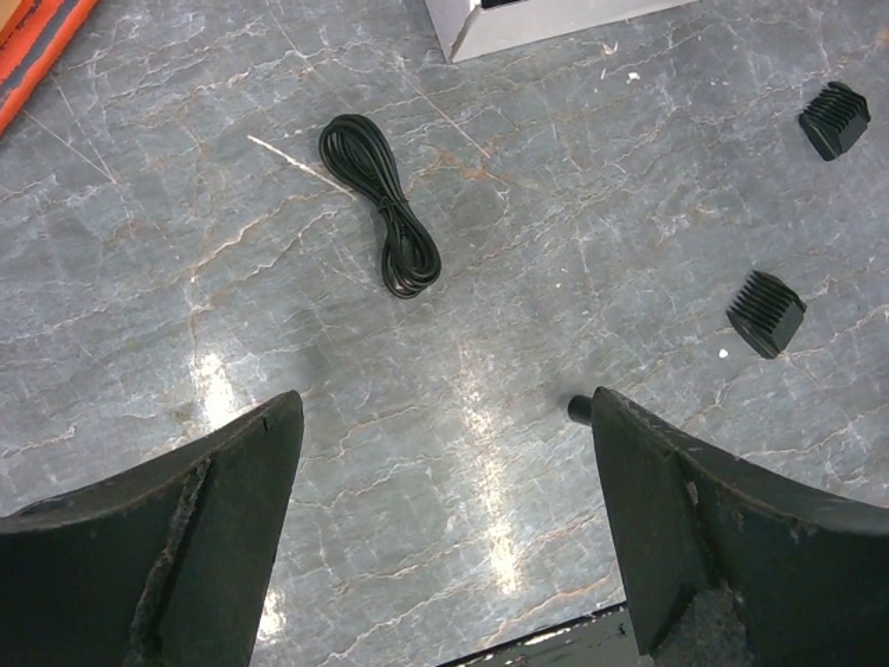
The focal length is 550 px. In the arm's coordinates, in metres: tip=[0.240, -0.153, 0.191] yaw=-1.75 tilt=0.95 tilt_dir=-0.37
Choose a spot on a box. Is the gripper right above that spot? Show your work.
Box: at (474, 28)
Where the gripper would land: (374, 381)
Gap right in the picture ~ 0.049 m
Gap up in the picture ~ 0.196 m
Picture right, in the arm's axes = (cos(yaw), sin(yaw)) = (cos(-1.75), sin(-1.75)) = (-0.178, -0.984)
Picture up, in the arm's axes = (-sin(yaw), cos(yaw)) = (0.984, -0.178)
Move = gap right * picture right + gap up * picture up = 0.049 * (-0.178, -0.984) + 0.196 * (0.984, -0.178) = (0.184, -0.083) m
New position = tip + move = (0.240, -0.153) + (0.184, -0.083) = (0.424, -0.236) m
Distance to move = sqrt(0.184**2 + (-0.083)**2) = 0.202 m
Lined up (within 0.02 m)? 0.202 >= 0.02, so no
